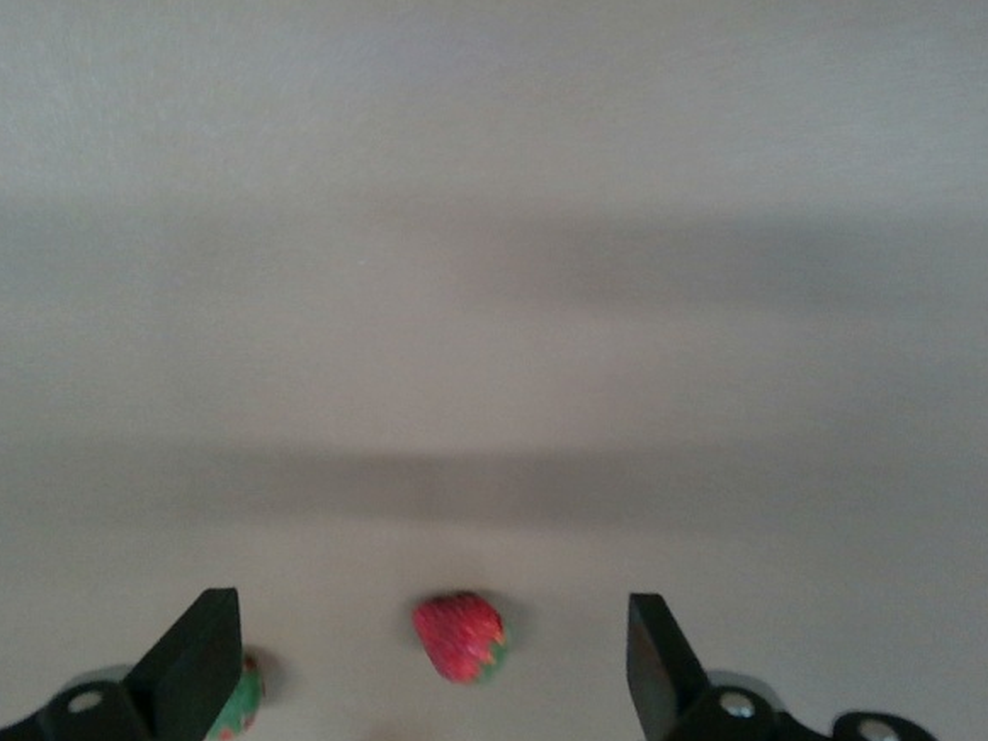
### Which way should you move, and how far in each direction, so you point directly at the red strawberry at pixel x=458, y=627? (Unit: m) A rough figure will do.
0.00 right, then 0.05 down

### camera to the red strawberry at pixel x=458, y=627 distance pls
(Unit: m) A rough figure will do.
0.25

